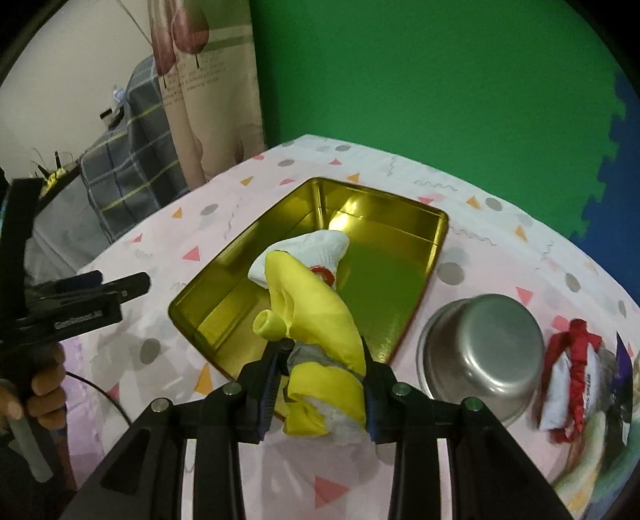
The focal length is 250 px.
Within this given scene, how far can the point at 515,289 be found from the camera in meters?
0.204

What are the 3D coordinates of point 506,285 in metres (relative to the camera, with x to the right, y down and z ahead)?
(0.209, 0.009, 0.210)

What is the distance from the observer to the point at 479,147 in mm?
287

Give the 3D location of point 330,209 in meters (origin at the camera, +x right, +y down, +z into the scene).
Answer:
(0.020, -0.089, 0.317)

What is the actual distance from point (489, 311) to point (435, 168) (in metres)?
0.318

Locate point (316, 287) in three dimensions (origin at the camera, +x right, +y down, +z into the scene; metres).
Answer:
(0.000, 0.004, 0.100)

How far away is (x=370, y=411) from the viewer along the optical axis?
0.071m

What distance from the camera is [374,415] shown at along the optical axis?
0.068 m

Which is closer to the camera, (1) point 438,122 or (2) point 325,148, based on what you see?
(1) point 438,122

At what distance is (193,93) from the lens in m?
0.355

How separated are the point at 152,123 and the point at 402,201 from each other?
0.788m

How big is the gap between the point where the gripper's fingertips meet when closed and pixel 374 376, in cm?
5.0

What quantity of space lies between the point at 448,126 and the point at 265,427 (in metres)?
0.447

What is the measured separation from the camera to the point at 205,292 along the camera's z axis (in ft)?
0.716

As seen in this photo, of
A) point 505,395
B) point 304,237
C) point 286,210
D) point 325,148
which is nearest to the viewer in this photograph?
point 505,395

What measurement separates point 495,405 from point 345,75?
563 millimetres

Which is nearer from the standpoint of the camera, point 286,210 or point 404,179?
point 286,210

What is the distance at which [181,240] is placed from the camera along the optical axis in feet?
1.069

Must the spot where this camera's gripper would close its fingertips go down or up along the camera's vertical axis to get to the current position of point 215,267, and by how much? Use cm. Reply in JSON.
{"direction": "up", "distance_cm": 4.5}

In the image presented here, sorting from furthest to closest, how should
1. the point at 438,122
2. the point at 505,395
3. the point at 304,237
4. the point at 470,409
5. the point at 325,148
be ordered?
the point at 325,148 > the point at 438,122 > the point at 304,237 > the point at 505,395 > the point at 470,409

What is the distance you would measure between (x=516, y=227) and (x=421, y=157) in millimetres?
213

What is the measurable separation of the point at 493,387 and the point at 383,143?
454 mm

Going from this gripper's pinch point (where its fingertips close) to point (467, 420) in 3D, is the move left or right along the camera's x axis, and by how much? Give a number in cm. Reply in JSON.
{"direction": "right", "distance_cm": 4.7}

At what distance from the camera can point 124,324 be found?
23.8cm

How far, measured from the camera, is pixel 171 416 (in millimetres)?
60

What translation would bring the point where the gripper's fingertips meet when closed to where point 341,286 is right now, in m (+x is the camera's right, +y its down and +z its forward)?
(0.024, -0.027, 0.110)

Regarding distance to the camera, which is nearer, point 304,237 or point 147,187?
point 304,237
